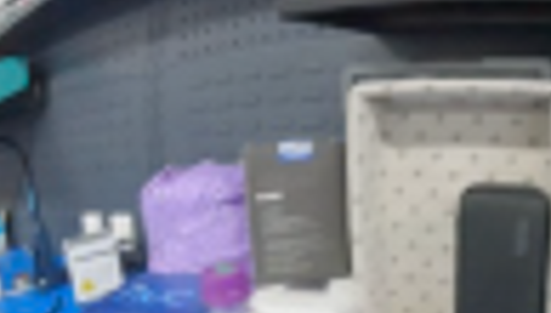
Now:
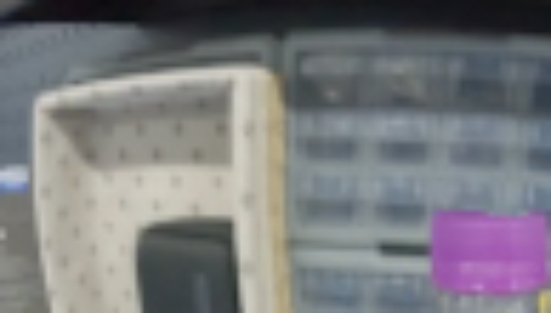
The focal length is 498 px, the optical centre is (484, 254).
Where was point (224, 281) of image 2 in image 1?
[540, 224]
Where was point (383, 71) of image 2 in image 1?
out of view
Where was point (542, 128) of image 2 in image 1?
out of view
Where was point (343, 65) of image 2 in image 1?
out of view
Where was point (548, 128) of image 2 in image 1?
out of view
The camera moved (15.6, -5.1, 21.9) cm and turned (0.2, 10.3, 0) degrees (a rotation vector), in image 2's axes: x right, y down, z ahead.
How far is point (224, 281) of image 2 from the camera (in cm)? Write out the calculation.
Same point in image 1: (540, 224)
Lens distortion: too large to triangulate
Estimated depth: about 33.1 cm
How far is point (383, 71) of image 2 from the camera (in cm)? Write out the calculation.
Same point in image 1: out of view, so can't triangulate
Estimated depth: about 38.0 cm
